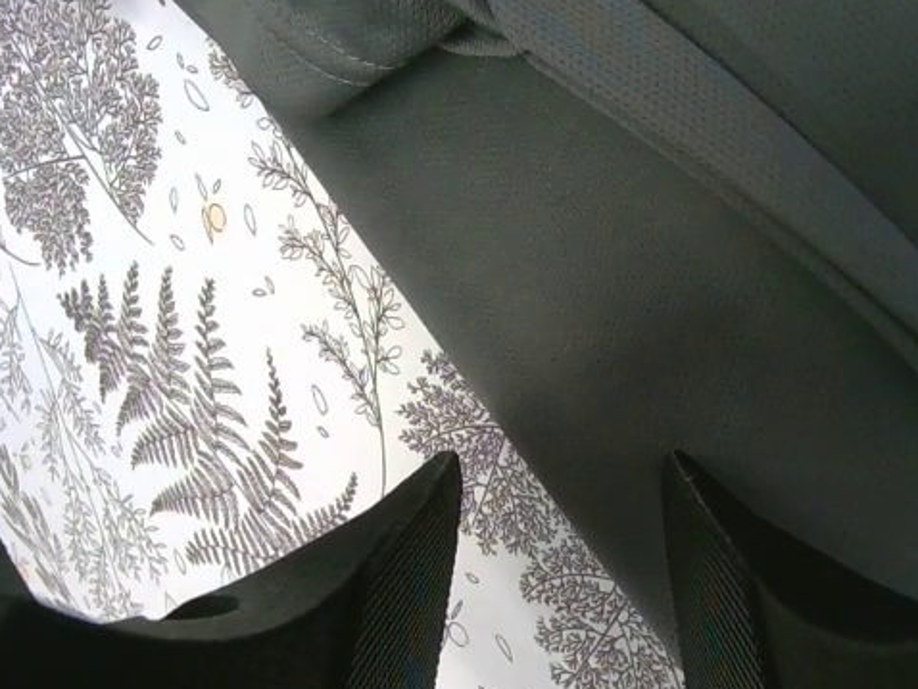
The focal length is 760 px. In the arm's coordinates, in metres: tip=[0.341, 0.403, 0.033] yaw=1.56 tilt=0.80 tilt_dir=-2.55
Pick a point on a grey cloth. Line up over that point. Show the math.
Grey cloth: pixel (807, 208)
Where the gripper would land: (580, 456)
Error right in the image: about 0.043 m
Error up in the image: about 0.050 m
Image right, in the arm's axes = (cos(yaw), sin(yaw)) = (cos(1.56), sin(1.56)) = (0.011, 1.000)
Image up, in the arm's axes = (-sin(yaw), cos(yaw)) = (-1.000, 0.011)
Move = error right * image right + error up * image up = 0.043 * (0.011, 1.000) + 0.050 * (-1.000, 0.011) = (-0.050, 0.044) m
Target = tip + move = (0.341, 0.403) + (-0.050, 0.044) = (0.291, 0.447) m
Length of the move = sqrt((-0.050)^2 + 0.044^2) = 0.067 m
Lined up already (within 0.02 m)? 0.067 >= 0.02, so no
